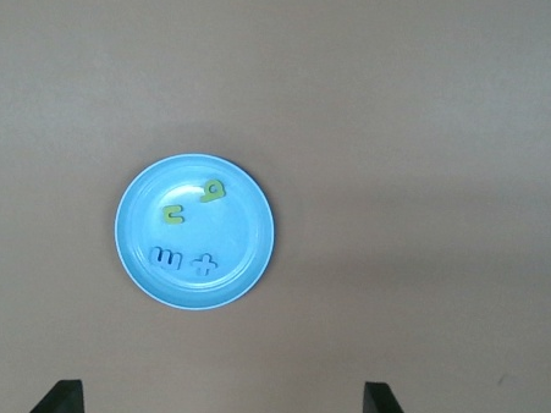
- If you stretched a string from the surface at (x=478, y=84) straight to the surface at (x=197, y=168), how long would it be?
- Around 36.8cm.
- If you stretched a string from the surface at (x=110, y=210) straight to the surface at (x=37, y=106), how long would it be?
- Around 15.7cm.
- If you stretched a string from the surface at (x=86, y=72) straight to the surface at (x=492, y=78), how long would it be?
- Around 50.8cm.
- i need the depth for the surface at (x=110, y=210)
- Around 60.3cm.
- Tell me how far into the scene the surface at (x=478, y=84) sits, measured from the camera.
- Around 61.3cm.
